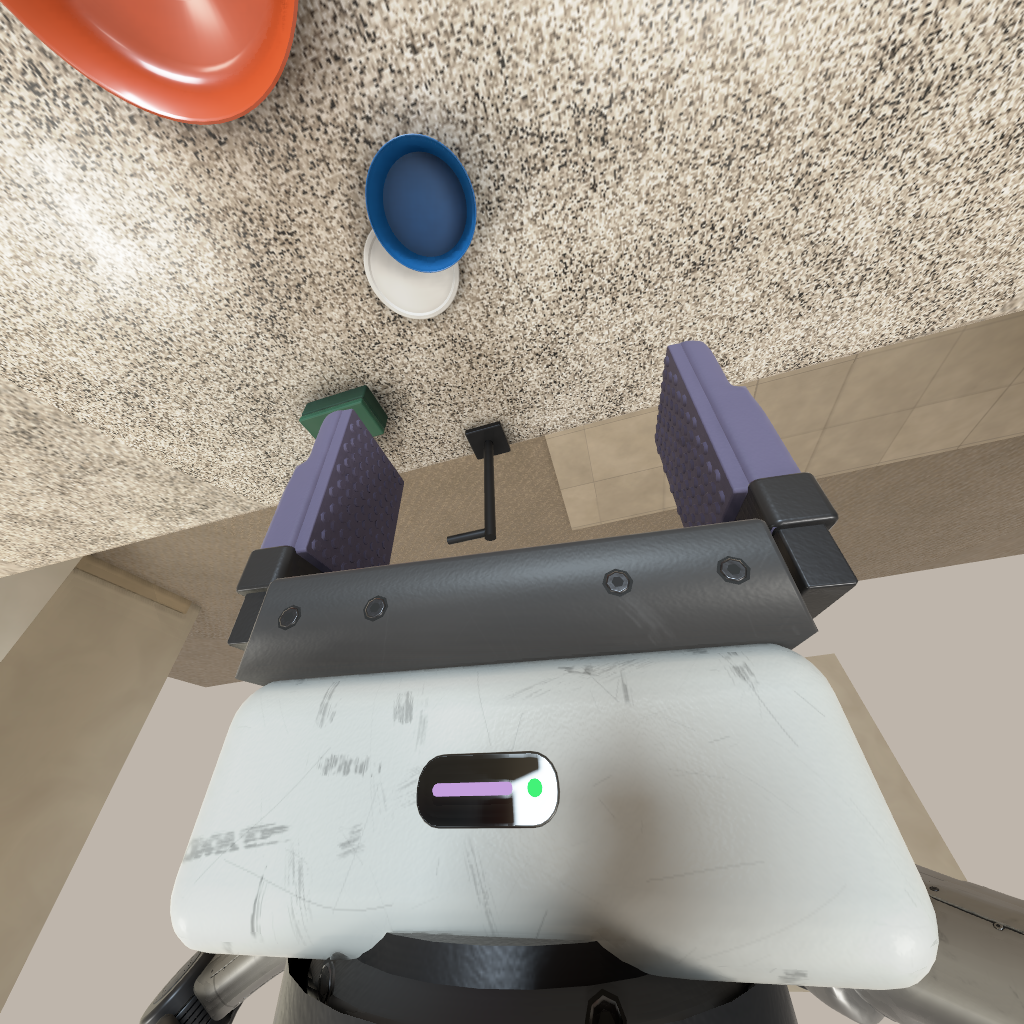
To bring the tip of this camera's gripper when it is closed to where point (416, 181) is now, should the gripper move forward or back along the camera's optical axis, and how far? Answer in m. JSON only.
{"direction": "forward", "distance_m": 0.241}

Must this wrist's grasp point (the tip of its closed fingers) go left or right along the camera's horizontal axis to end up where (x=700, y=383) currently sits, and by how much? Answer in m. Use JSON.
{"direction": "right", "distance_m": 0.046}

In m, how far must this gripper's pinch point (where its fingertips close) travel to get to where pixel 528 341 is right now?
0.425

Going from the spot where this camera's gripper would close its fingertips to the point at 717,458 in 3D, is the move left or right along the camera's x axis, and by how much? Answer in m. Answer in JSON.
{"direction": "right", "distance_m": 0.044}

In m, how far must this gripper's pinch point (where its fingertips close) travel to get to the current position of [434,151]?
0.378

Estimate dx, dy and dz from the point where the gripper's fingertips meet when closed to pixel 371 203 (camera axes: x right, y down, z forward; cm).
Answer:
(-12.9, -25.3, 22.0)

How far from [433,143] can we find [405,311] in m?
0.165

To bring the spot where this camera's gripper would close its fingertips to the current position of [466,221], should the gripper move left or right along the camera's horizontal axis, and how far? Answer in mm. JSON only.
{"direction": "left", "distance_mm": 47}

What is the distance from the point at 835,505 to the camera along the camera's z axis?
7.822 ft

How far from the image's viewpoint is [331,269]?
1.404ft

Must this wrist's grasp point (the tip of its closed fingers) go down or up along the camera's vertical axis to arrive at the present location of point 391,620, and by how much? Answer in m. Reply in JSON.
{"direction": "down", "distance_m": 0.049}

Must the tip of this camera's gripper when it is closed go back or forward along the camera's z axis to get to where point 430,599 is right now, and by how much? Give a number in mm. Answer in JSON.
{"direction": "back", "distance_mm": 60}

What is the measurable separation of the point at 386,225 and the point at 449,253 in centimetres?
6.5

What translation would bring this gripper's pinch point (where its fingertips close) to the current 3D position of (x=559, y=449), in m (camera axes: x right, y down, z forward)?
(0.235, -0.281, 1.759)

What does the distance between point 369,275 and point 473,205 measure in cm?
14.5

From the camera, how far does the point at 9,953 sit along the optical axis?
5.847 ft

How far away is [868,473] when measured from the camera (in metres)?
2.166

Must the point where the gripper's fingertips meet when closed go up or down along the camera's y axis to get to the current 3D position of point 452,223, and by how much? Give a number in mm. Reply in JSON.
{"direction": "up", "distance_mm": 269}

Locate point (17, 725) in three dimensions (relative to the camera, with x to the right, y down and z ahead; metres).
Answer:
(-2.542, 1.098, 1.955)

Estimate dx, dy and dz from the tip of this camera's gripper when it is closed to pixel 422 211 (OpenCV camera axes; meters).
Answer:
(-0.091, -0.274, 0.256)
